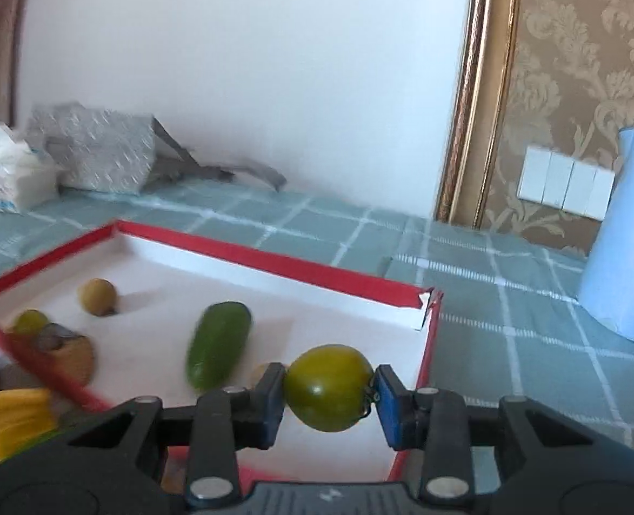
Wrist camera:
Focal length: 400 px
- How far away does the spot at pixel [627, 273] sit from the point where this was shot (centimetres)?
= 33.5
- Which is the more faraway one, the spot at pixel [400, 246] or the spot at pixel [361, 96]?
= spot at pixel [361, 96]
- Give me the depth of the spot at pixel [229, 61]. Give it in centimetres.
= 75.3
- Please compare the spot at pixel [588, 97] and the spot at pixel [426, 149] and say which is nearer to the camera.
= spot at pixel [588, 97]
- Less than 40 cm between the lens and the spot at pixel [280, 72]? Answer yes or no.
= no
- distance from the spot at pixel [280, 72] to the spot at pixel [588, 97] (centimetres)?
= 57.2
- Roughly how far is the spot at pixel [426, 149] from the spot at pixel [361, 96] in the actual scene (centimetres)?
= 15.8
